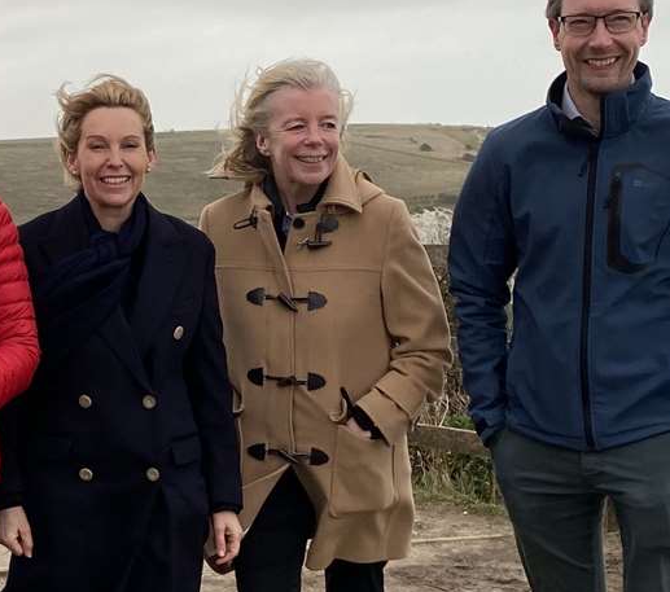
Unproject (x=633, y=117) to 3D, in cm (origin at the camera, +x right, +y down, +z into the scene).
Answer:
(68, -41, 349)

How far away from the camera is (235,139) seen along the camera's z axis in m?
3.85

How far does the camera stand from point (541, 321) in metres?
3.54

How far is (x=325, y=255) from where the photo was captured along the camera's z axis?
3.77 meters

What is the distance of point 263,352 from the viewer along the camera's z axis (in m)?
3.77

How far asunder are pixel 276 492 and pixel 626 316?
0.94 m

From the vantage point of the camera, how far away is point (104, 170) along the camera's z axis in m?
3.49

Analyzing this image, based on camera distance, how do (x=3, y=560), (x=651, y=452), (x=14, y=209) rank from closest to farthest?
1. (x=651, y=452)
2. (x=3, y=560)
3. (x=14, y=209)

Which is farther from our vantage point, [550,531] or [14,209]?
[14,209]

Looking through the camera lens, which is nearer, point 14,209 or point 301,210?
point 301,210

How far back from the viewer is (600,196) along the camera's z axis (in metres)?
3.47

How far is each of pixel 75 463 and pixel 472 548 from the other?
367cm

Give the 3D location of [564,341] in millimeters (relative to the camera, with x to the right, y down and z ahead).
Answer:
(516, 102, 3483)

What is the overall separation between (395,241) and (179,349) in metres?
0.62

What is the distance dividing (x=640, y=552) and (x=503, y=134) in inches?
40.7

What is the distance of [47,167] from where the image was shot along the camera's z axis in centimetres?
4339

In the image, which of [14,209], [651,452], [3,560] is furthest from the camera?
[14,209]

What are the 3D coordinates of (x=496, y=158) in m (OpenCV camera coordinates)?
(0.39, -0.33, 3.68)

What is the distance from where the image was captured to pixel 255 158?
3856mm

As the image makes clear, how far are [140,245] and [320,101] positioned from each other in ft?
1.79

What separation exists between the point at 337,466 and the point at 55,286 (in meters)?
0.79

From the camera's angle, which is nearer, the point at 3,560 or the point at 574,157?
the point at 574,157

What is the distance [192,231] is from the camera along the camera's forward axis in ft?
12.0
